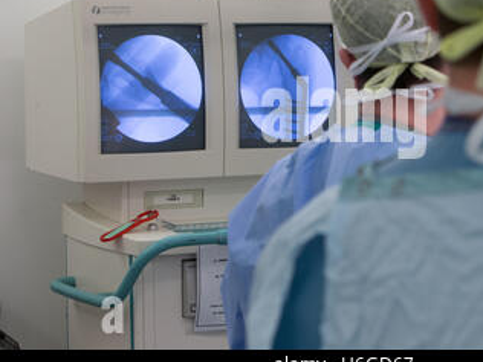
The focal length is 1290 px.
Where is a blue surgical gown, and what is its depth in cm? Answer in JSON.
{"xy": [288, 203], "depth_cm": 228.6}
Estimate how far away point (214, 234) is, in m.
2.767
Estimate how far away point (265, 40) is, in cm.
297.7
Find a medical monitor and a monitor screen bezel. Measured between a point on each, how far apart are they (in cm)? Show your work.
Medical monitor: at (277, 78), depth ≈ 296.4 cm
Monitor screen bezel: at (94, 93), depth ≈ 284.8 cm
Difference across the image ≈ 39.9 cm
Depth difference = 296.4 - 284.8 = 11.6 cm
Straight-line distance = sqrt(difference across the image^2 + depth difference^2) = sqrt(39.9^2 + 11.6^2) = 41.6 cm
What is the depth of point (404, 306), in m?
1.489
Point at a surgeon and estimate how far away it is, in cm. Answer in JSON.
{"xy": [378, 121], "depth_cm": 215.0}
